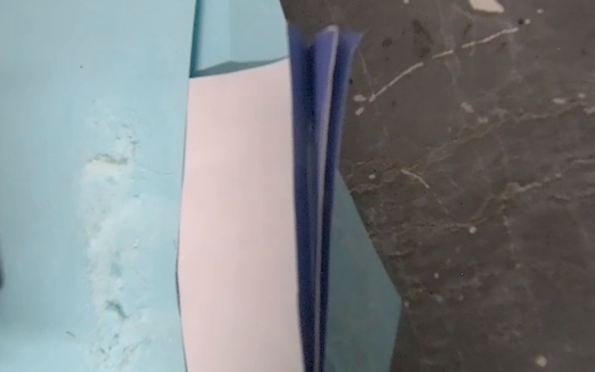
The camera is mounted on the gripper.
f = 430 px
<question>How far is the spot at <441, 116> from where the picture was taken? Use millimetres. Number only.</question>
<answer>118</answer>
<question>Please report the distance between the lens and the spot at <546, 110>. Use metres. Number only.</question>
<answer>0.112</answer>
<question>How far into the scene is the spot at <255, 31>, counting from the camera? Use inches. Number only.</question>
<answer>5.1</answer>
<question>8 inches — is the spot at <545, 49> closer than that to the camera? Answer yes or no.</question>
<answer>yes</answer>
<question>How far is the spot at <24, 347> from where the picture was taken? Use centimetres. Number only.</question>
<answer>15.1</answer>
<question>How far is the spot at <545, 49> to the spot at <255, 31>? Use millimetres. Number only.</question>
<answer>82</answer>
